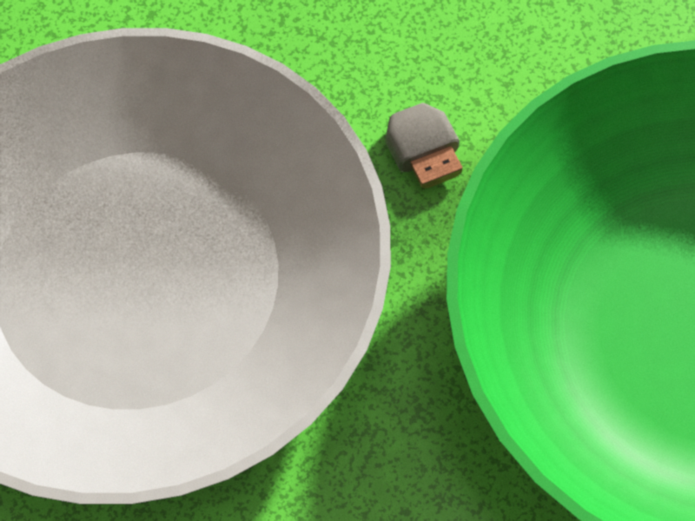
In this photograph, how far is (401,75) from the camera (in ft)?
1.509

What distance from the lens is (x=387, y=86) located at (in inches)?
18.04

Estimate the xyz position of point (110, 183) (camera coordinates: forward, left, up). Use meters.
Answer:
(0.439, 0.074, 0.024)

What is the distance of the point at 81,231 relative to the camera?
0.431m

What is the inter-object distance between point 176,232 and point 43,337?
52 millimetres

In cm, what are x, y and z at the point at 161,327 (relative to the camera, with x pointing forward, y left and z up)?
(41.7, 5.6, -2.0)

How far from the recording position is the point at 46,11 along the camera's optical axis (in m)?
0.472

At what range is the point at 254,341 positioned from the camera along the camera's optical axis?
415mm

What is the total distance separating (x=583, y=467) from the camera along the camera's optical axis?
38.4 centimetres

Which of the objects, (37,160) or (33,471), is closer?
(33,471)

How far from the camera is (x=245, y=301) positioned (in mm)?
421

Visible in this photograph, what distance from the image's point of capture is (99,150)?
0.442 meters

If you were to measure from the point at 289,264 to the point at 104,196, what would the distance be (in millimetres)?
63

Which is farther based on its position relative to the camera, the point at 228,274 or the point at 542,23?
the point at 542,23

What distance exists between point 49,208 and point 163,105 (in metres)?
0.048

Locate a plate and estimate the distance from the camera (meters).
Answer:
[174,262], 0.426 meters

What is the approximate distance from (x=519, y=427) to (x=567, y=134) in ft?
0.315

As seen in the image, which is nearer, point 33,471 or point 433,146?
point 33,471
